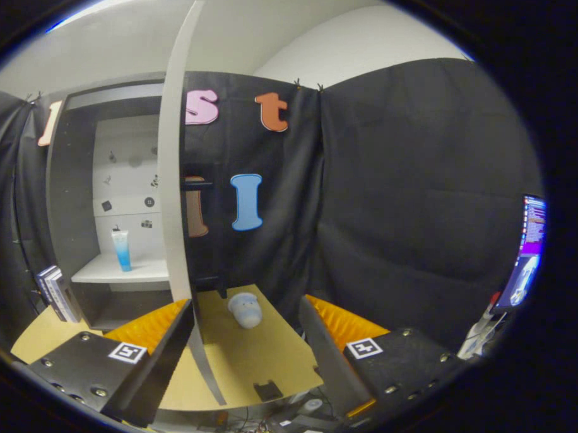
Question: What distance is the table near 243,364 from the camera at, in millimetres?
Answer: Approximately 464 mm

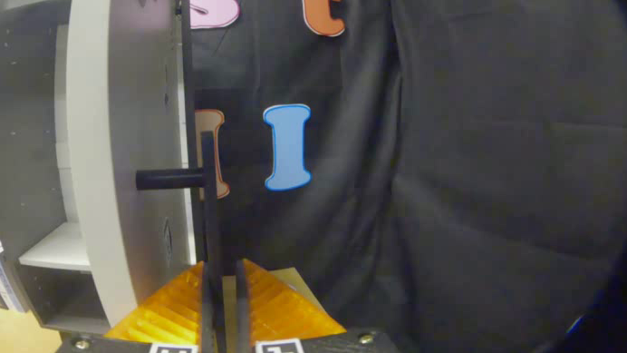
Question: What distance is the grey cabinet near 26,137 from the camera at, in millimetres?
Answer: Approximately 396 mm

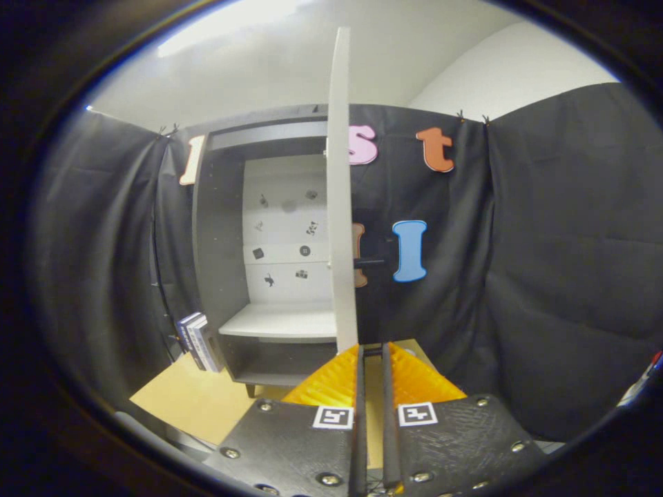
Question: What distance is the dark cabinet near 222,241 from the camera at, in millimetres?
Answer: Approximately 654 mm

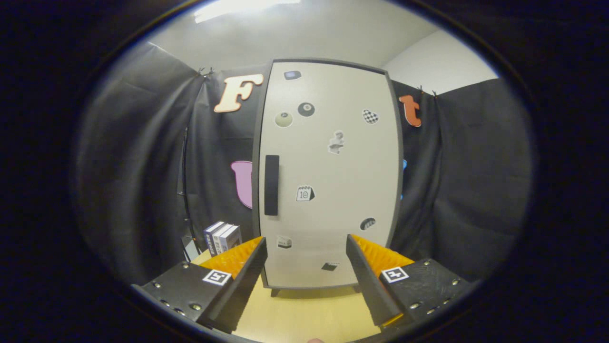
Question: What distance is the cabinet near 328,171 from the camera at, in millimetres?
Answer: Approximately 353 mm

